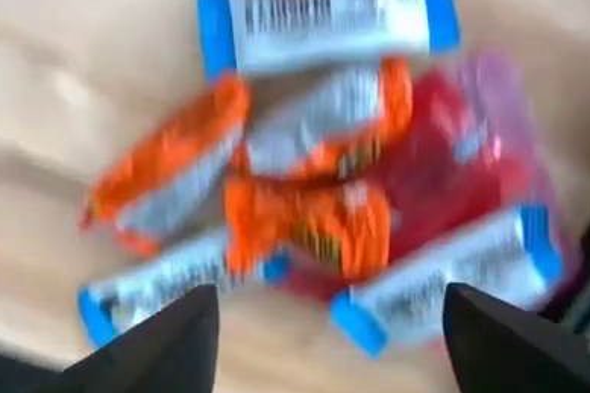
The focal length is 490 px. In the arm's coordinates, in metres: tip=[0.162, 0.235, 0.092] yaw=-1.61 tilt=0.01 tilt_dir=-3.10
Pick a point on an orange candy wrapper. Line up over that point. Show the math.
Orange candy wrapper: at (149, 191)
Going straight down, the gripper lands at: (321, 189)
Error right in the picture ≈ -0.065 m
Error up in the picture ≈ -0.002 m
Picture right, in the arm's axes = (cos(yaw), sin(yaw)) = (cos(-1.61), sin(-1.61)) = (-0.039, -0.999)
Picture up, in the arm's axes = (-sin(yaw), cos(yaw)) = (0.999, -0.039)
Move = error right · picture right + error up · picture up = -0.065 · (-0.039, -0.999) + (-0.002) · (0.999, -0.039) = (0.001, 0.065) m
New position = tip + move = (0.162, 0.235) + (0.001, 0.065) = (0.163, 0.300) m
Length of the move = √(0.001² + 0.065²) = 0.065 m
Already lined up (within 0.02 m)? 0.065 ≥ 0.02, so no
